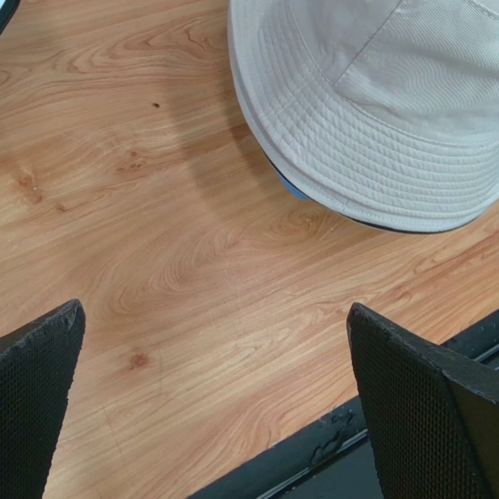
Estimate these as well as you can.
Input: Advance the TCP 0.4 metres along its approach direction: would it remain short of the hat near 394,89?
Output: No.
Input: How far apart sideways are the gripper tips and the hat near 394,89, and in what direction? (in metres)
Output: Right by 0.102 metres.
